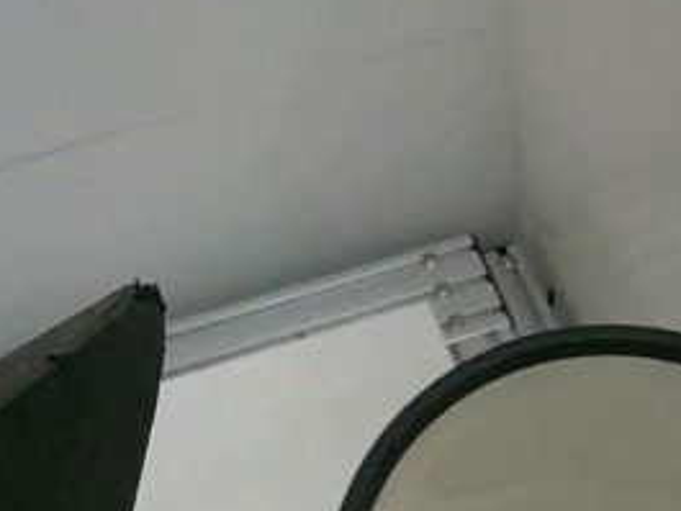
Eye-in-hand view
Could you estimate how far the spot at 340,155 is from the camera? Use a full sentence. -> Relative to the camera, the spot at 340,155 sits at a depth of 68.2 centimetres.
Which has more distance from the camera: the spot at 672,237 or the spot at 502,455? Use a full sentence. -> Out of the spot at 502,455 and the spot at 672,237, the one further from the camera is the spot at 672,237.
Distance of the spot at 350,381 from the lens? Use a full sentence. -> From the viewpoint of this photo, the spot at 350,381 is 67.4 centimetres away.
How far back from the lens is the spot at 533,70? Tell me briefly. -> The spot at 533,70 sits 61.7 centimetres from the camera.
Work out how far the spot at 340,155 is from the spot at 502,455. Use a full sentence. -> distance from the spot at 340,155 to the spot at 502,455 is roughly 33.2 centimetres
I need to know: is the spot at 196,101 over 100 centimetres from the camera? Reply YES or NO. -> NO
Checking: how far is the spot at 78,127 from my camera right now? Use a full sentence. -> Relative to the camera, the spot at 78,127 sits at a depth of 62.1 centimetres.
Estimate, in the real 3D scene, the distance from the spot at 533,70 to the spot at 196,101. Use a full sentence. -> From the spot at 533,70 to the spot at 196,101 it is 20.8 centimetres.
